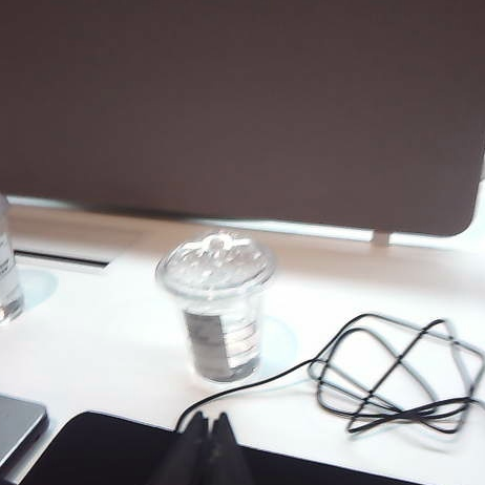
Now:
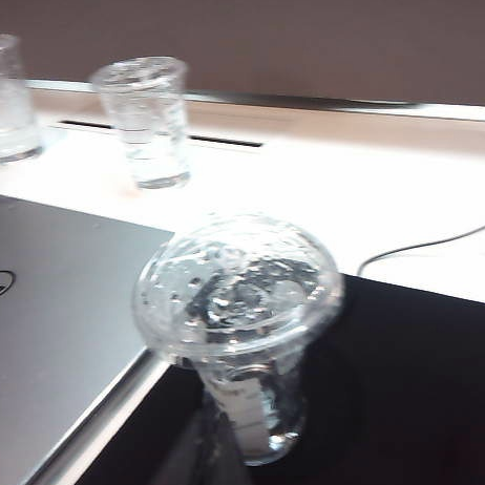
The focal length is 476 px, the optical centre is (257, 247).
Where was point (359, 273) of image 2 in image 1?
[178, 425]
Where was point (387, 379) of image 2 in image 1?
out of view
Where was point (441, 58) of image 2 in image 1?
[273, 183]
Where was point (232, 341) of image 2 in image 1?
out of view
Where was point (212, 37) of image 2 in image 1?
[59, 150]
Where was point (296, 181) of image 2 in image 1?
[135, 309]
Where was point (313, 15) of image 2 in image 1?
[156, 139]
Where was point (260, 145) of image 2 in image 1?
[106, 263]
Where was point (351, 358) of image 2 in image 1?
out of view
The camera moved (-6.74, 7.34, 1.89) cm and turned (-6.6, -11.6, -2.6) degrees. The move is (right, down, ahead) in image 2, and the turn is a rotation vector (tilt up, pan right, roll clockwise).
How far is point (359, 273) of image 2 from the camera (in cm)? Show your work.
Same point in image 1: (178, 425)
Lens distortion: small
Without the rotation = (178, 425) rotated by (6.6, 11.6, 2.6) degrees = (270, 361)
Parallax in x = 270 - 359 = -89 px
Pixels from centre = 270 - 257 = 13 px
Depth = (focal length × move right - pixels from centre × move ahead) / parallax = (476 × (-6.74) - 13 × 1.89) / (-89) = (-3208.24 - 24.57) / (-89) = -3232.81 / (-89) = 36.3 cm
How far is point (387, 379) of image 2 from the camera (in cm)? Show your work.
Same point in image 1: out of view, so can't triangulate
Depth ≈ 28.2 cm
